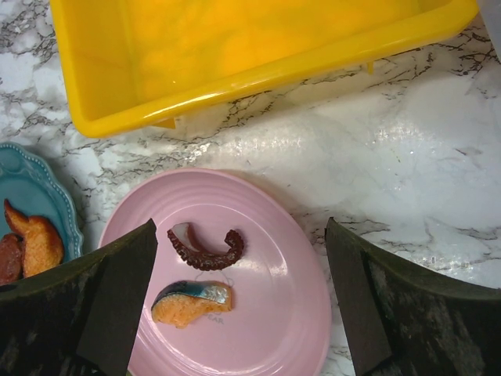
* **Euclidean distance to the pink plate @ (290,259) from fingertips:** 9.7 cm.
